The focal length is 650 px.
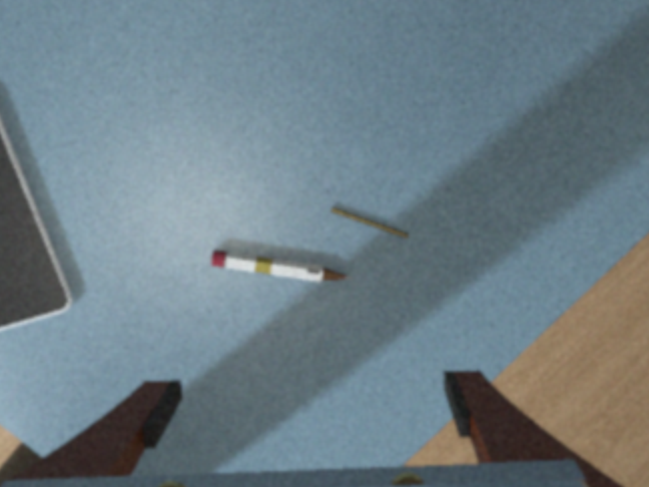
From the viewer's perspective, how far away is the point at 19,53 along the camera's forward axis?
393 millimetres

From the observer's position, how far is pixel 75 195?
413mm

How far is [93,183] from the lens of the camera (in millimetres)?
411

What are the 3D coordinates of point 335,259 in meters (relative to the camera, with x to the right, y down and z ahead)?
(0.008, 0.011, 0.424)

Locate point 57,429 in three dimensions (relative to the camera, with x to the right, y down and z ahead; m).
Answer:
(-0.178, 0.124, 0.450)

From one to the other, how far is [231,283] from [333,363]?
0.287ft

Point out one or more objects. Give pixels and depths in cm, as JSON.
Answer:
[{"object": "pencil", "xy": [275, 267], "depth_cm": 41.5}]

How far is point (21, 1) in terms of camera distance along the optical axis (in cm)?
38.6

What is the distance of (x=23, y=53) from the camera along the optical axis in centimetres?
39.3

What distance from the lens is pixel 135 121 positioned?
1.321ft

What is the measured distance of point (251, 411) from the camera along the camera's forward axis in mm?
448

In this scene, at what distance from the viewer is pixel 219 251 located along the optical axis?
41.5 centimetres
